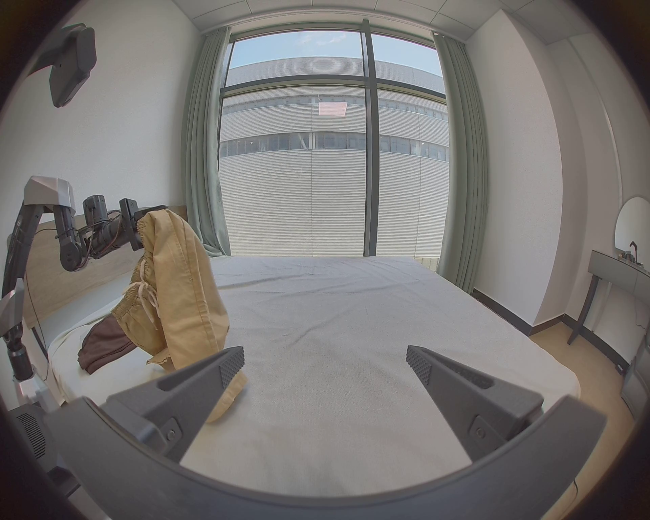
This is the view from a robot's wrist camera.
Input: What's the camera depth reading for pixel (372,148)? No need to be exact.
Output: about 1.3 meters
Input: How much distance separates the camera from pixel (260,383)? No need to be exact.
Output: about 0.3 meters
Input: Pixel (452,194) is how far from the camera? No need to be exact.
Output: about 1.3 meters
